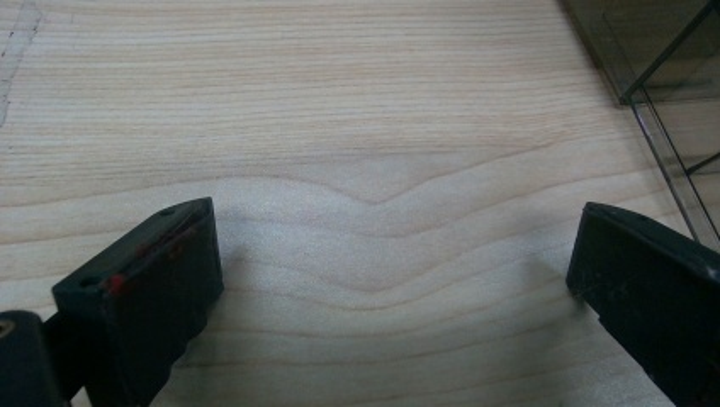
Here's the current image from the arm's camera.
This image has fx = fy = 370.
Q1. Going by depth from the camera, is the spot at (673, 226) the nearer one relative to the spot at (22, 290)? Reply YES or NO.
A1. NO

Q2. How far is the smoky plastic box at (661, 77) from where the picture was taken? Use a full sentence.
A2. The distance from the camera to the smoky plastic box at (661, 77) is 0.146 meters.

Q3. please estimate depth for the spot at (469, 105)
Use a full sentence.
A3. Measured from the camera, the spot at (469, 105) is 0.159 meters away.

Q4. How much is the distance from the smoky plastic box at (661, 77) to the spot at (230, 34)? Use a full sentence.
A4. As the crow flies, the smoky plastic box at (661, 77) to the spot at (230, 34) is 0.182 meters.

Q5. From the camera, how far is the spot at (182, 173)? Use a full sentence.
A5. Measured from the camera, the spot at (182, 173) is 0.139 meters away.

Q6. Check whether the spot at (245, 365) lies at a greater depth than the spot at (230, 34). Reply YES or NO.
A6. NO

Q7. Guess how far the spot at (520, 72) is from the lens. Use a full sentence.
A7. The camera is separated from the spot at (520, 72) by 0.167 meters.

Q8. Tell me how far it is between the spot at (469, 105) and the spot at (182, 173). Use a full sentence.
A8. The straight-line distance between the spot at (469, 105) and the spot at (182, 173) is 0.120 meters.

